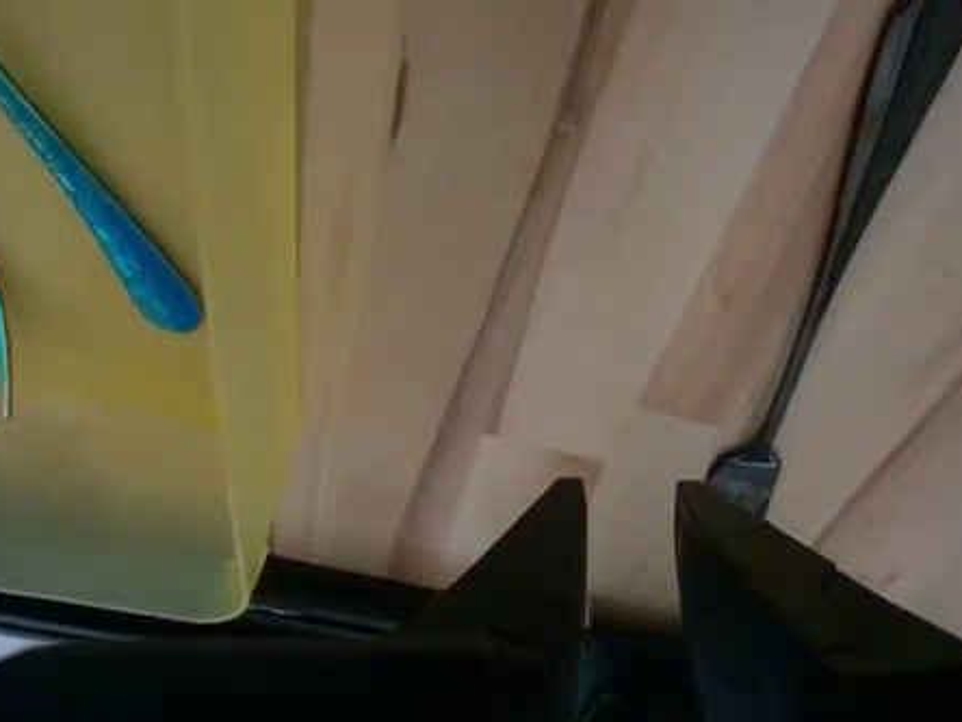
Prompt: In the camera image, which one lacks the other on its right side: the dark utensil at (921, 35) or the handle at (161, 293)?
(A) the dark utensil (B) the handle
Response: A

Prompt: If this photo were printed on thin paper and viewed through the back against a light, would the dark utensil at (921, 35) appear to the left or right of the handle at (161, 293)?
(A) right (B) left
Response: B

